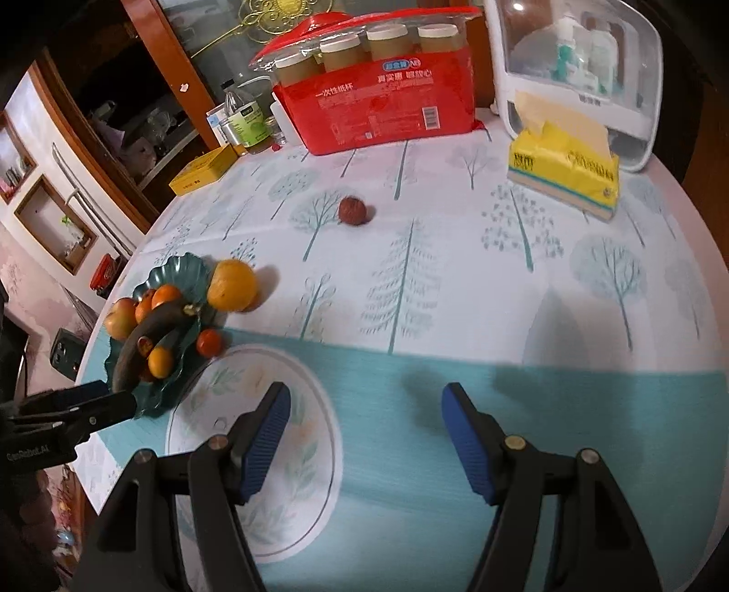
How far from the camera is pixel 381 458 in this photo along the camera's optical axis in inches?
6.83

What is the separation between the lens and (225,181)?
49.4cm

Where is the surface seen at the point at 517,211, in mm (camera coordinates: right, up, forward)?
(160, 108, 248)

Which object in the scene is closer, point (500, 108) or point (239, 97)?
point (500, 108)

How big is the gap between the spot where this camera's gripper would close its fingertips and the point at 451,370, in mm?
87

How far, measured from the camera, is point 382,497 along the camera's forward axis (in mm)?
159

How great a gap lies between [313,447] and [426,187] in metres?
0.294

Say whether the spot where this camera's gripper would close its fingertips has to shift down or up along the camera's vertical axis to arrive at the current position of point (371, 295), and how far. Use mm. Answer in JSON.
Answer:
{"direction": "up", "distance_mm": 52}

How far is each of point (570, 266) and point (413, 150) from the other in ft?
0.905

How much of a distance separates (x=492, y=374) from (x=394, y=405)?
0.243ft

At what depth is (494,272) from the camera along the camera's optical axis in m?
0.222

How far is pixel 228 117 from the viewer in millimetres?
441

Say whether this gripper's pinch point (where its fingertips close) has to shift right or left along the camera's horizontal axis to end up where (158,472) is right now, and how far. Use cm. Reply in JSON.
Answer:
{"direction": "left", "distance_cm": 6.4}

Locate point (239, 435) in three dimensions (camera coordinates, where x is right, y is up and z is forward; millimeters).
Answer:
(-41, -40, 78)

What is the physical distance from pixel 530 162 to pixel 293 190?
0.322 meters

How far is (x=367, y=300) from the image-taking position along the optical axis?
242mm

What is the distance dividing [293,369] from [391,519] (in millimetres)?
143

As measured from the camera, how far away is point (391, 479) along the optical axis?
0.164 metres

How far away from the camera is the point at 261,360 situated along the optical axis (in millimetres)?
239

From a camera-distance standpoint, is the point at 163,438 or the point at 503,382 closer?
the point at 503,382

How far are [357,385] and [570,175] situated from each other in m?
0.299

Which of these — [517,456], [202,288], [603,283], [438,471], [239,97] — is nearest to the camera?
[517,456]

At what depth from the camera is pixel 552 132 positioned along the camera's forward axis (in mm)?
199

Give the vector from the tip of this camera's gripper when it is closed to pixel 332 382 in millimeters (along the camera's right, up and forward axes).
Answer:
(-27, -17, 83)

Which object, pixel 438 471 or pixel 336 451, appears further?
pixel 336 451

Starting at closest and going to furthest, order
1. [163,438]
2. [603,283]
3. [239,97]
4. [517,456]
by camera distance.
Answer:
[517,456], [603,283], [163,438], [239,97]

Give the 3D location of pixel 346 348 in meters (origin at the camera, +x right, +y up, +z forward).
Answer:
(-0.016, -0.028, 0.224)
